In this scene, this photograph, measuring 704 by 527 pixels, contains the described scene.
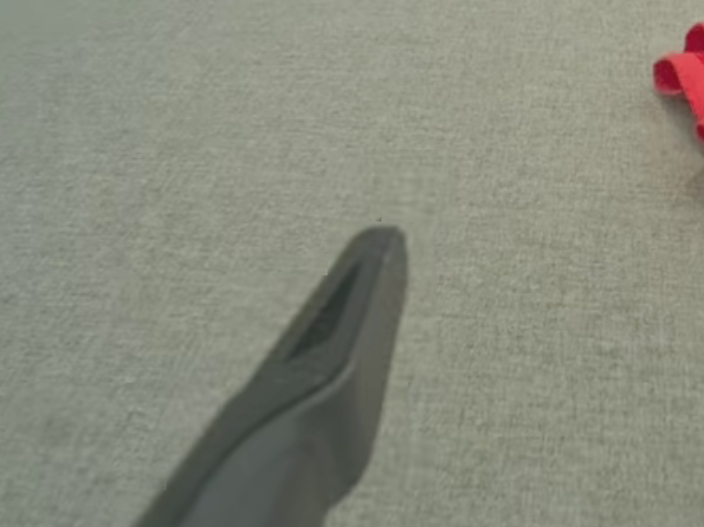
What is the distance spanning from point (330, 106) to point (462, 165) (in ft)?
0.205

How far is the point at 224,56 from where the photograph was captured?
0.343 metres

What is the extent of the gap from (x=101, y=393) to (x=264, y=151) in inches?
3.91

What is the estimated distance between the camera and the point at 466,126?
0.916 feet

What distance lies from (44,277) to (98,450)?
0.067 meters

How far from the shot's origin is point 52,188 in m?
0.291

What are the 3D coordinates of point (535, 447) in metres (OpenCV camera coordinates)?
(0.042, 0.042, 0.188)

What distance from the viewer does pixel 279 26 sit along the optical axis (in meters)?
0.359

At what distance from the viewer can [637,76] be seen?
0.941 ft

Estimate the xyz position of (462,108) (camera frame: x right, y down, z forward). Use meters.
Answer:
(0.039, -0.055, 0.287)

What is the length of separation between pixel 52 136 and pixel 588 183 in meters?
0.190

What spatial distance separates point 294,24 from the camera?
0.357 meters

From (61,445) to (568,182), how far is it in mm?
153

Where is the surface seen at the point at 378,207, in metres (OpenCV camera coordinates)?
(0.009, -0.017, 0.255)

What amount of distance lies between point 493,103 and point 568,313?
10.4 cm

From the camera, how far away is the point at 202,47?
353 mm

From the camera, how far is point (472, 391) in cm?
20.1

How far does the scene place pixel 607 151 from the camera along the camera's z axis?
10.12 inches
